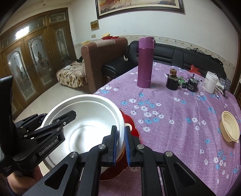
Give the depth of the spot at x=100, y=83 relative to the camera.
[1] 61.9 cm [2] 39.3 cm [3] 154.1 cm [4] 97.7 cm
3

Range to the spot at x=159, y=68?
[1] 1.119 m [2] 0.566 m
2

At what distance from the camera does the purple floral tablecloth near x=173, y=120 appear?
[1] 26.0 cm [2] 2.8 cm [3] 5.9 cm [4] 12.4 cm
1

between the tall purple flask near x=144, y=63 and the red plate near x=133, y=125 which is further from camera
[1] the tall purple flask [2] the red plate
1

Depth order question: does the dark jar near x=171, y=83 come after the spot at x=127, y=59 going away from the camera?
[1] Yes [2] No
2

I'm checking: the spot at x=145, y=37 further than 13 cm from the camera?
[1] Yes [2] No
1

